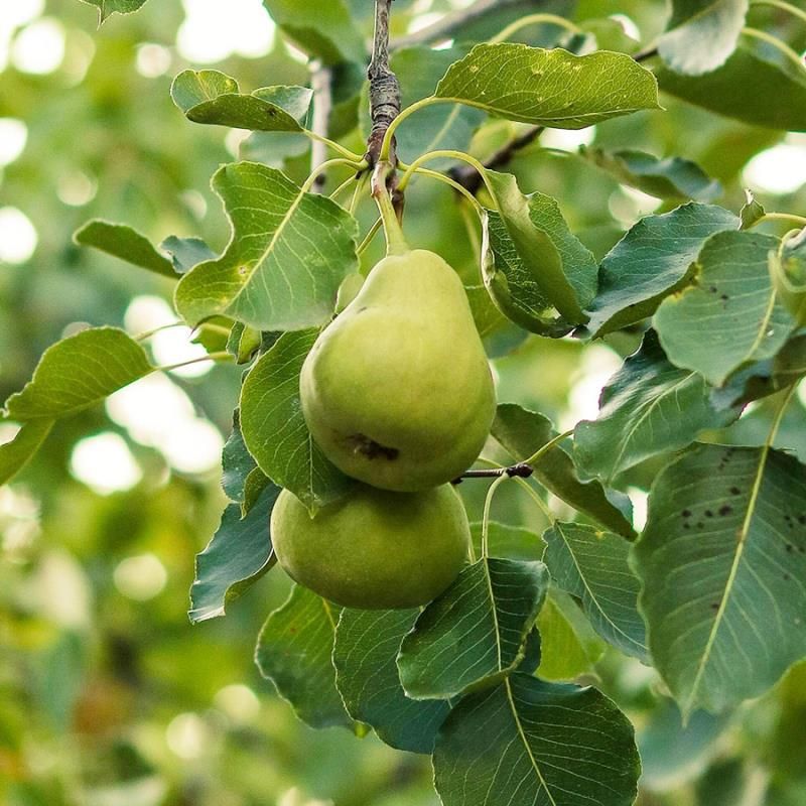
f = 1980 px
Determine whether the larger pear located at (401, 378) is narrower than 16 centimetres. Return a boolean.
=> True
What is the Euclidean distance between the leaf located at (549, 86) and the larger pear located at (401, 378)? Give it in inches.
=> 5.0 inches
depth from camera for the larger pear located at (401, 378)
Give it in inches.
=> 24.0 inches
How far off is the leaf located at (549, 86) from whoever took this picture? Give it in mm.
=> 669 millimetres
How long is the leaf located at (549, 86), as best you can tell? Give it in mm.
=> 72 millimetres
